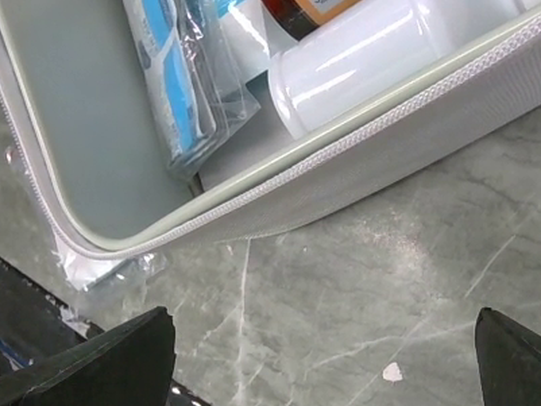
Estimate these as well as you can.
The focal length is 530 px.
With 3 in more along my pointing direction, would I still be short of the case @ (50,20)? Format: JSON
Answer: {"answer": true}
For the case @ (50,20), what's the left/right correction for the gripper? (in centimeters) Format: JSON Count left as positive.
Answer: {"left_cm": 12}
